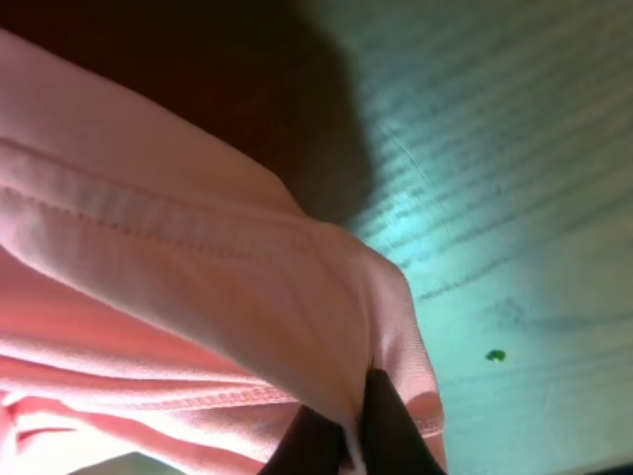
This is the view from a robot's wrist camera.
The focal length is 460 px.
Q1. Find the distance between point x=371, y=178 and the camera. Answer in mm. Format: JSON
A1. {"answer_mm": 115}

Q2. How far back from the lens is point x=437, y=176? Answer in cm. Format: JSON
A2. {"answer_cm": 11.5}

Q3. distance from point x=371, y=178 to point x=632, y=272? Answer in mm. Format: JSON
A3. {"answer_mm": 99}

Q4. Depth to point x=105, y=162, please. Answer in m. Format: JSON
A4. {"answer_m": 0.087}

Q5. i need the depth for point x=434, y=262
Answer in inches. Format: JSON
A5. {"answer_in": 5.3}

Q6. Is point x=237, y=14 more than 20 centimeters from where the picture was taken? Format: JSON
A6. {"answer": false}

